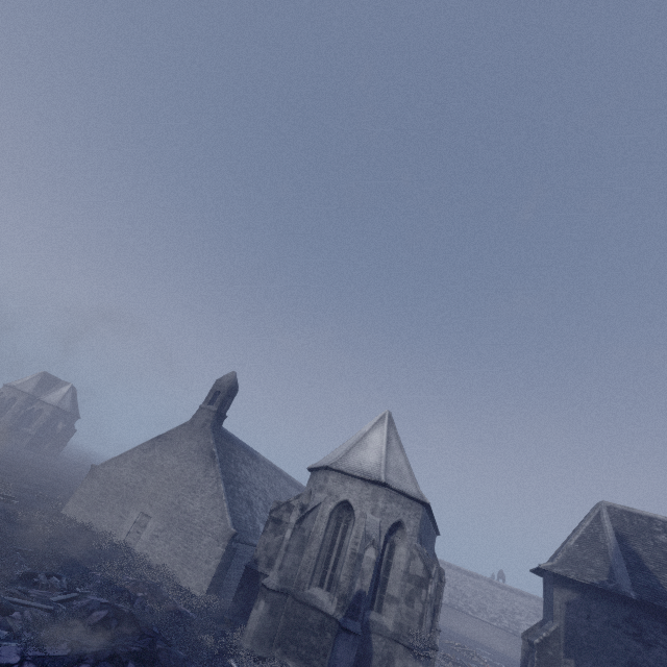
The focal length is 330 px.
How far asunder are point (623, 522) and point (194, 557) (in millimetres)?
23755

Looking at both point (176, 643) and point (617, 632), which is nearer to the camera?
point (176, 643)

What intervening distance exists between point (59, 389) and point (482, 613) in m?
82.6

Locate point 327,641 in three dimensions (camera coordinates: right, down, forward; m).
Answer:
(-0.22, 11.84, 12.82)

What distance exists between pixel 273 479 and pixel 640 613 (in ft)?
85.1

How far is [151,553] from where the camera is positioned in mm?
19969

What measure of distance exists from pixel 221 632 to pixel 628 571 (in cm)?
1852

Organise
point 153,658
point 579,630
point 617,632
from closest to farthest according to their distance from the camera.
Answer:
point 153,658, point 617,632, point 579,630

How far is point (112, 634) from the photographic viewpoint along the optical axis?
31.7 ft

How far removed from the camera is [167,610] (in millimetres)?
13102

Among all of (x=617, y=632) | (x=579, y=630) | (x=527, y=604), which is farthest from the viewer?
(x=527, y=604)

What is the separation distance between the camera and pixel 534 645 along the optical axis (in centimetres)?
1573

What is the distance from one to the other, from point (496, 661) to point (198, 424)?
4550 cm

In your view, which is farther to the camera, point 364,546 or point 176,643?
point 364,546

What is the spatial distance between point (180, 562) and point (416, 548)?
44.1 ft

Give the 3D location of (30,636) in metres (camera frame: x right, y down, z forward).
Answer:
(-7.31, 7.31, 8.05)

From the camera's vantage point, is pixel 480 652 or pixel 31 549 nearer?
pixel 31 549

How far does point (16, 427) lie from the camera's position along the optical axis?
5569cm

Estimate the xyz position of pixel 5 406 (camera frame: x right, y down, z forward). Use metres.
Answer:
(-55.25, 12.39, 56.22)

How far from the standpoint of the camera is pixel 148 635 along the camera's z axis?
1009 cm

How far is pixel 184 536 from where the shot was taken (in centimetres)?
1991

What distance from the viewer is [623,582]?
48.9 feet

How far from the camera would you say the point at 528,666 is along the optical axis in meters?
15.7
